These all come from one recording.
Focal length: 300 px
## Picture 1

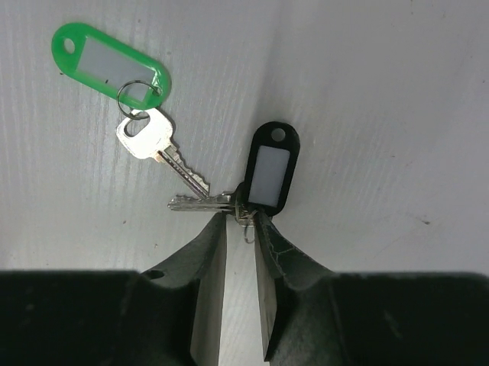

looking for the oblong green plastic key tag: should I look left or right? Left
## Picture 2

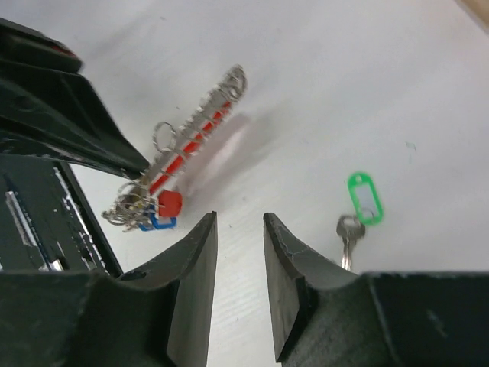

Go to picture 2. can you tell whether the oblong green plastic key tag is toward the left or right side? Right
